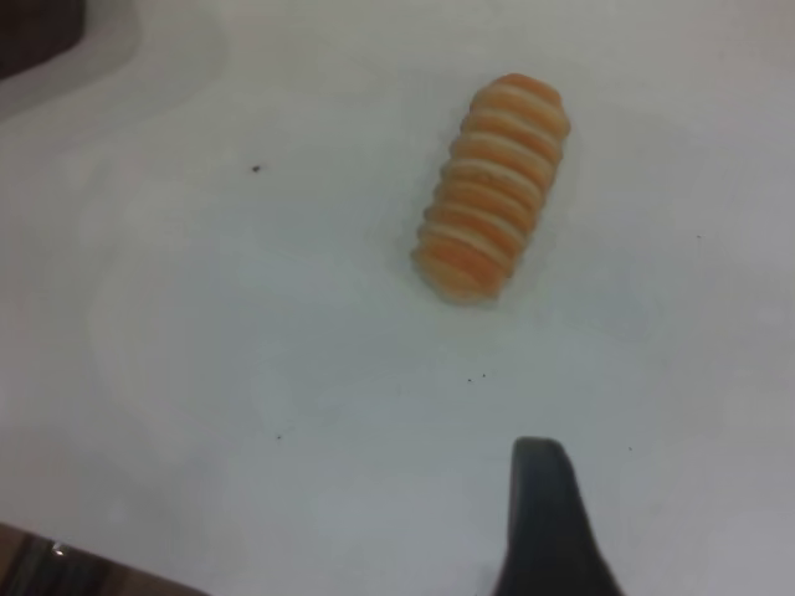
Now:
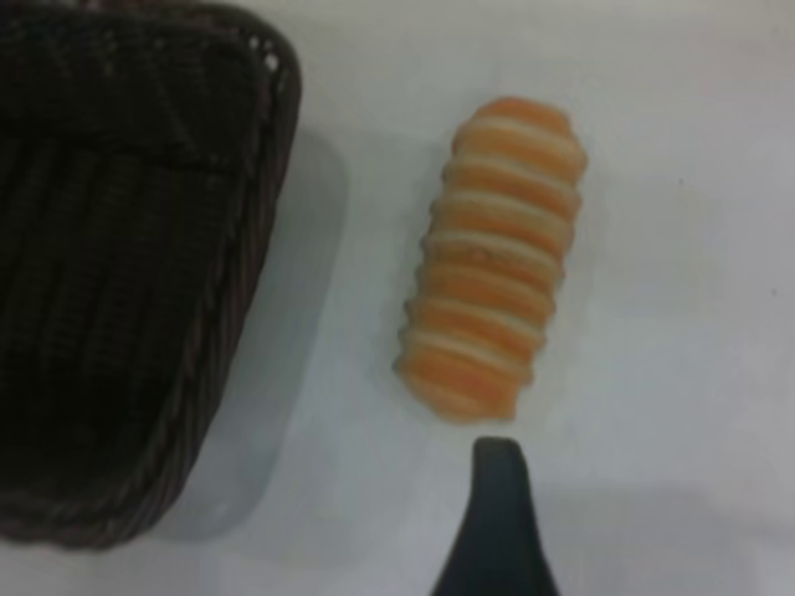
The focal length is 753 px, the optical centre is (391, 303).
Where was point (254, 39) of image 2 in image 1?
out of view
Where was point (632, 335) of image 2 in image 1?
[591, 258]
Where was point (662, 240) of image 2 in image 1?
[621, 194]
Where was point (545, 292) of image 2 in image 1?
[530, 211]
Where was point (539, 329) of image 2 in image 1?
[523, 236]
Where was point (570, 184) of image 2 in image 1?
[557, 140]
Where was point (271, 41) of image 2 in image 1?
out of view
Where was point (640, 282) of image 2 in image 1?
[601, 221]
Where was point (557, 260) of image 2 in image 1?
[541, 191]
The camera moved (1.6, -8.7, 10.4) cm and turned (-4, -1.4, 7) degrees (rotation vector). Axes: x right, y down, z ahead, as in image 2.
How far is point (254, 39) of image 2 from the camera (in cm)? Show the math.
Same point in image 1: out of view, so can't triangulate
Depth by eye ≈ 28.4 cm
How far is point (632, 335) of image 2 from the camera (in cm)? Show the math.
Same point in image 1: (591, 258)
Lens distortion: small
Without the rotation = (591, 258) rotated by (4, 1.4, -7) degrees = (602, 179)
Shift in y = 179 - 335 = -156 px
Pixels from centre = 179 - 303 = -124 px
Depth = (focal length × move down - pixels from centre × move ahead) / shift = (753 × (-8.7) - (-124) × 10.4) / (-156) = (-6551.1 - (-1289.6)) / (-156) = -5261.5 / (-156) = 33.7 cm
